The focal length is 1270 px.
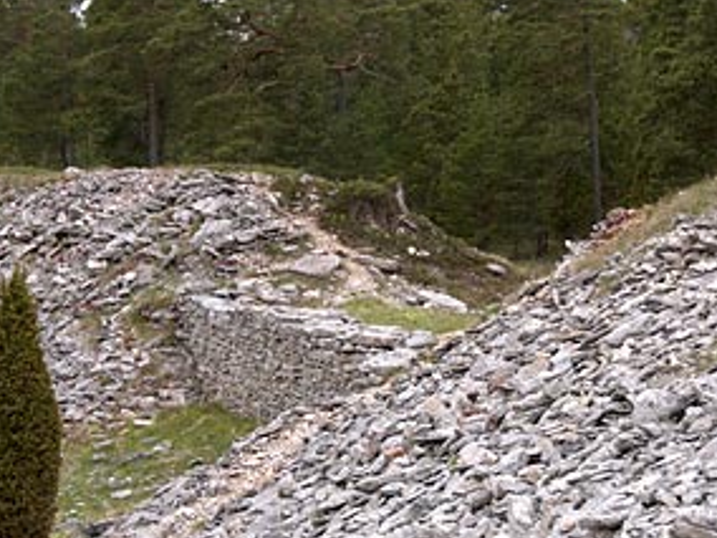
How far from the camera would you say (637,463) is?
460 inches

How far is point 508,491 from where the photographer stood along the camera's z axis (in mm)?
12513

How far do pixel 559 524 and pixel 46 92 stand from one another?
47528 mm

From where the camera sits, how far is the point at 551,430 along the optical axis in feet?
44.7

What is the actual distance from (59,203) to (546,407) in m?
25.0

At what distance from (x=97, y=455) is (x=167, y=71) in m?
23.8

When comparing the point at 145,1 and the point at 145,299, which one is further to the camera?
the point at 145,1

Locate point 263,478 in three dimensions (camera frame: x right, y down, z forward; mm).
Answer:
(-1435, 3177, 19181)

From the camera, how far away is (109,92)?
1859 inches

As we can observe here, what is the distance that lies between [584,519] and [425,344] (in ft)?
40.8

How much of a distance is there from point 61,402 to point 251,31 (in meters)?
20.0

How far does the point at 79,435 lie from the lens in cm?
2728

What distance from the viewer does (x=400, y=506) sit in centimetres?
1413

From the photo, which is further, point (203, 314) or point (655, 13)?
point (655, 13)

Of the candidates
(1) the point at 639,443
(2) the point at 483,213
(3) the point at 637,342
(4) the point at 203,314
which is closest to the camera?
(1) the point at 639,443

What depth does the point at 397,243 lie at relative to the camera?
31979mm

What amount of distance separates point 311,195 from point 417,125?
38.0ft

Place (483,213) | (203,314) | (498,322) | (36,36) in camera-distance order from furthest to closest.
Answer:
(36,36), (483,213), (203,314), (498,322)

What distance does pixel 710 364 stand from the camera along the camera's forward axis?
43.5 feet

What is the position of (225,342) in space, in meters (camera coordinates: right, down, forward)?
(-2.84, 1.57, 27.27)

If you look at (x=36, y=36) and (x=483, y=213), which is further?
(x=36, y=36)

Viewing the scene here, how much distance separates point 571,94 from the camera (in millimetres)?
40756

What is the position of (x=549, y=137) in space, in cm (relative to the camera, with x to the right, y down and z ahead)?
(606, -416, 4067)
